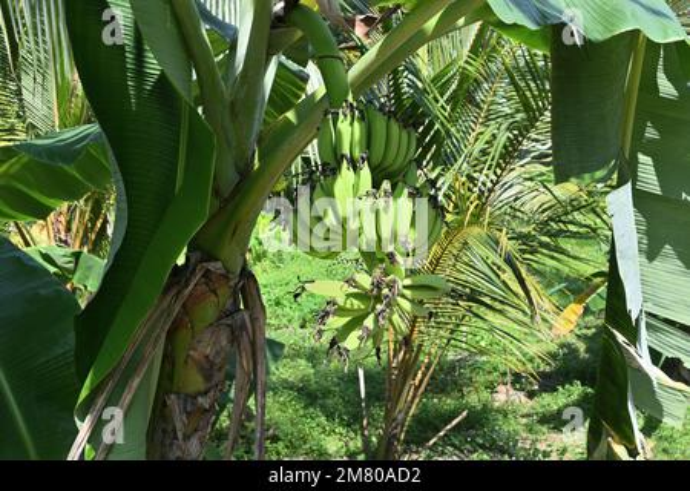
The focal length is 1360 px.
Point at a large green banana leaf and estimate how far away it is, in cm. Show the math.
Location: (589, 106)
Endpoints: (580, 180), (595, 43)
Size in pixels = √((595 - 580)² + (180 - 43)²) = 138 px
Real size ≈ 33.3 cm
Distance = focal length · real size / size in pixels = 1360 · 33.3 / 138 = 328.2 cm
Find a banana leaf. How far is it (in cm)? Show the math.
Location: (69, 266)
Endpoints: (25, 249), (101, 276)
Size in pixels = √((101 - 25)² + (276 - 249)²) = 81 px
Real size ≈ 27.0 cm
Distance = focal length · real size / size in pixels = 1360 · 27.0 / 81 = 453.3 cm
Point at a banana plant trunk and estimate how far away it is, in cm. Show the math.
Location: (207, 365)
Endpoints: (181, 459), (243, 258)
Size in pixels = √((243 - 181)² + (459 - 258)²) = 210 px
Real size ≈ 48.2 cm
Distance = focal length · real size / size in pixels = 1360 · 48.2 / 210 = 312.2 cm
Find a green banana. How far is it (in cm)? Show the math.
Location: (385, 217)
Endpoints: (384, 250), (385, 181)
Size in pixels = √((385 - 384)² + (250 - 181)²) = 69 px
Real size ≈ 14.5 cm
Distance = focal length · real size / size in pixels = 1360 · 14.5 / 69 = 285.8 cm
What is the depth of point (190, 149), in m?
2.843
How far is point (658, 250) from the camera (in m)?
3.408
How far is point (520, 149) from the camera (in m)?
5.376
